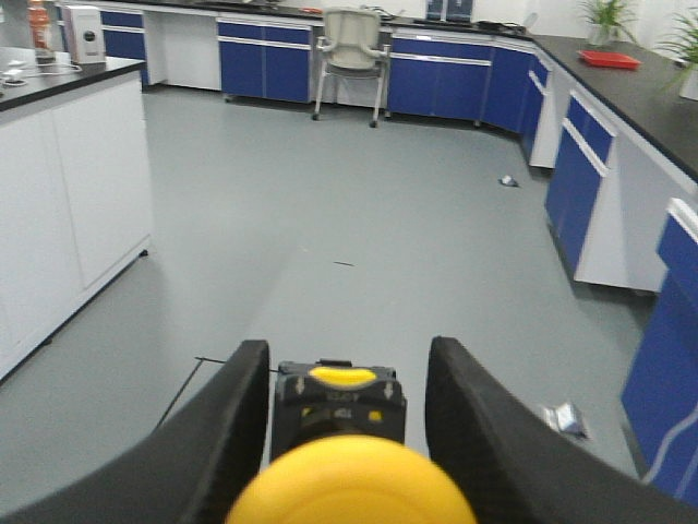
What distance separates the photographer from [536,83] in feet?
12.046

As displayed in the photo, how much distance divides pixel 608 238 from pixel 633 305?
0.317 m

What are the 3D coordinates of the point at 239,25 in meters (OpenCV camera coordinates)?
(-0.896, -1.809, 4.462)

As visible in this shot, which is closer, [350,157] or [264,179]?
[264,179]

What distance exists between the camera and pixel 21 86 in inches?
59.39

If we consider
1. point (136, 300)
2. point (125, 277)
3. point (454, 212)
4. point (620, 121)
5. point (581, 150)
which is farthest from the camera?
point (454, 212)

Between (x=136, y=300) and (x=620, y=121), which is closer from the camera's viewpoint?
(x=620, y=121)

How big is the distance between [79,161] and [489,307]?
4.973 ft

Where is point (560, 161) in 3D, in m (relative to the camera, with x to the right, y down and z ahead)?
(1.016, -0.405, 2.603)

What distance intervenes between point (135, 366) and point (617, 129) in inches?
69.23

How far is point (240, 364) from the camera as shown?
0.103m

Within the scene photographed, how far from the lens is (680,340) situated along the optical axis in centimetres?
121.2

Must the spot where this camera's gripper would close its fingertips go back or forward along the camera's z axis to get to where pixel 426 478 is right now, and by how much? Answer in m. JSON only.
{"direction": "back", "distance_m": 0.038}

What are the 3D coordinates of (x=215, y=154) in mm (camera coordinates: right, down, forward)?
(-858, -587, 3491)

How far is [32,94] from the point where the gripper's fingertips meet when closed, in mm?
1645

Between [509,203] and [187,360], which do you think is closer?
[187,360]

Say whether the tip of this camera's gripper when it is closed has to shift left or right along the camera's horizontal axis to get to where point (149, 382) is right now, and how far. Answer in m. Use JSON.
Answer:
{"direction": "left", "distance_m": 0.573}

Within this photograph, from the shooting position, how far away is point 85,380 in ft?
5.128

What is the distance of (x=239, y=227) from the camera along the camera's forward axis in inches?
99.90

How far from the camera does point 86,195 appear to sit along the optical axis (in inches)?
69.91

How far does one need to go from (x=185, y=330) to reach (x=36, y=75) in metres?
0.908

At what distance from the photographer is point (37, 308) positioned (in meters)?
1.615

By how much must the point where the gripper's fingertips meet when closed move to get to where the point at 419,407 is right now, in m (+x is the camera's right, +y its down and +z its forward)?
(0.204, 0.438, 1.435)

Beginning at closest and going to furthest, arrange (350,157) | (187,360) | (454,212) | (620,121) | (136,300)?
(187,360) → (620,121) → (136,300) → (454,212) → (350,157)

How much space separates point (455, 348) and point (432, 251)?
2363mm

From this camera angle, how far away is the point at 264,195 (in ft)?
9.525

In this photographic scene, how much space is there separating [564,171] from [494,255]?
0.515 m
